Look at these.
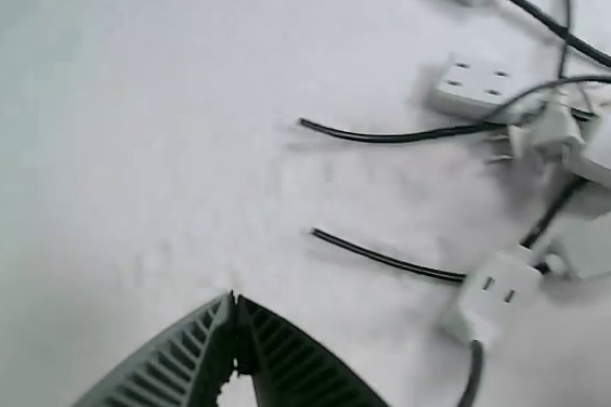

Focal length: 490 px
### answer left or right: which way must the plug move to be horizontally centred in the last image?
left

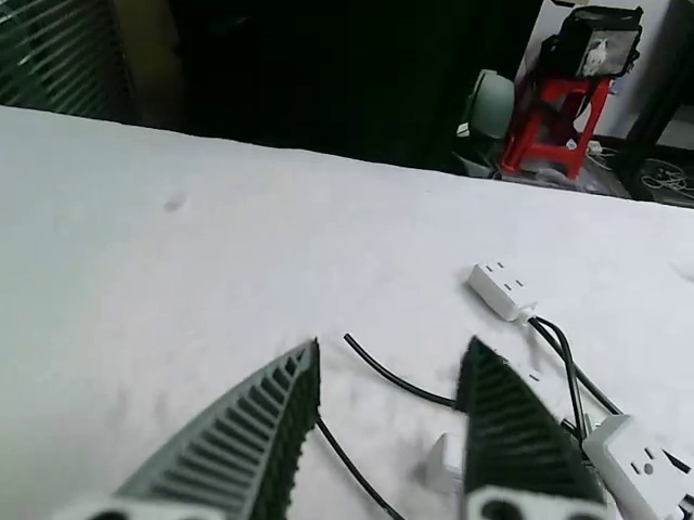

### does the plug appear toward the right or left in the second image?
right

